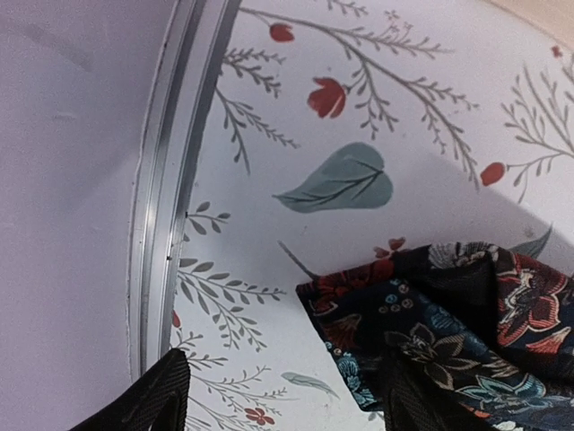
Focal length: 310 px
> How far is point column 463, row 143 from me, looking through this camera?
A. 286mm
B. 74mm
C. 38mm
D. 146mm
B.
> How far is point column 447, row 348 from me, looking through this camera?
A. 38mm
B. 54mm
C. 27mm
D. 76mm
D.
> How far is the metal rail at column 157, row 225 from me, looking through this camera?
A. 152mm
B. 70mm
A.
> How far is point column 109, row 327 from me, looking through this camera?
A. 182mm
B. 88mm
A.
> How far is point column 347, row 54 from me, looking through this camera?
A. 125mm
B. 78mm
B.
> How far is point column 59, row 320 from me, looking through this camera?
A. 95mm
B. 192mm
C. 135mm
C.
